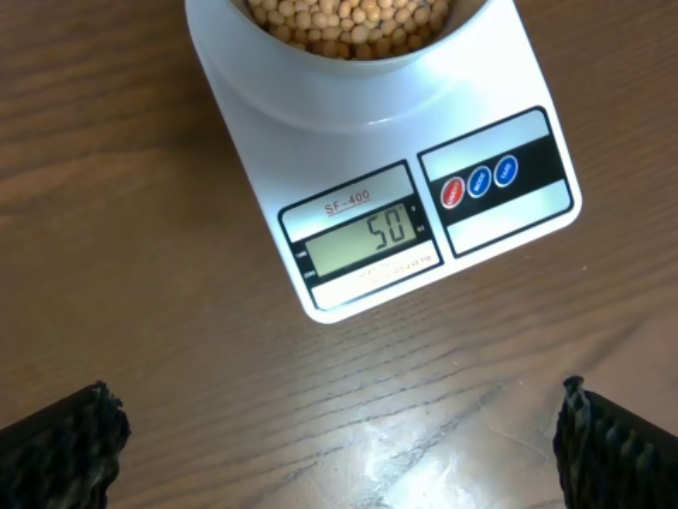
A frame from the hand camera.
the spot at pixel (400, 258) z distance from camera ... 8.9 inches.
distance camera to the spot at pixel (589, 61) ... 9.6 inches.
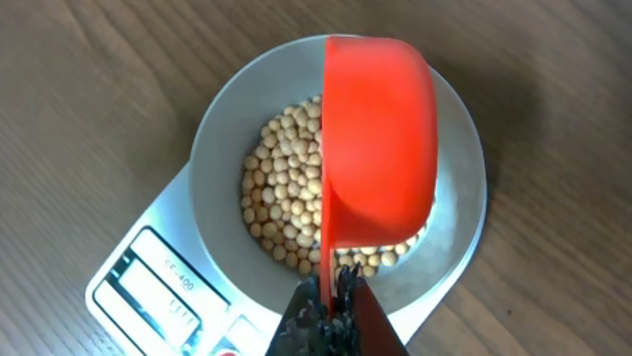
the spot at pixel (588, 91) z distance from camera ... 9.9 inches.
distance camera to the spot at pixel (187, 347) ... 9.4 inches.
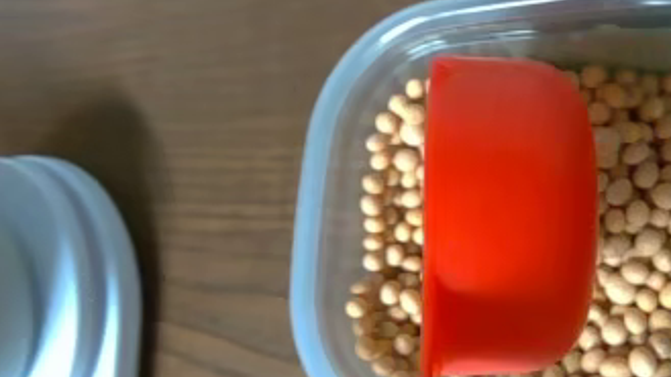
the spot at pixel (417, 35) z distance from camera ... 6.8 inches.
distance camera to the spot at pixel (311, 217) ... 7.2 inches.
